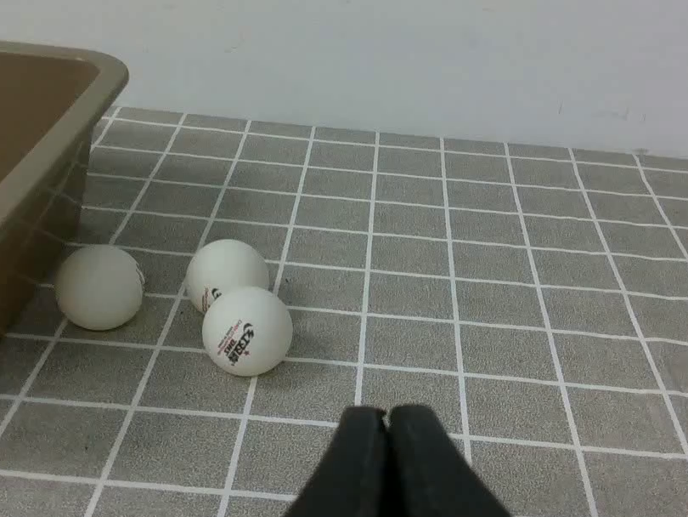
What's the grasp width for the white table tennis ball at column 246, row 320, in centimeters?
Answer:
4.0 centimeters.
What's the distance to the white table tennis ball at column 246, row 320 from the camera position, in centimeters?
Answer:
33.9 centimeters.
